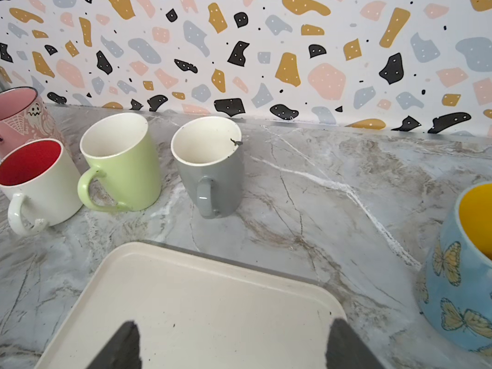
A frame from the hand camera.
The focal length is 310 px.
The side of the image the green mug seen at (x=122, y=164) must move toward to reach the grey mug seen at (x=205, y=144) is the right.
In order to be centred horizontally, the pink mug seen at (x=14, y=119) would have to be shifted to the right.
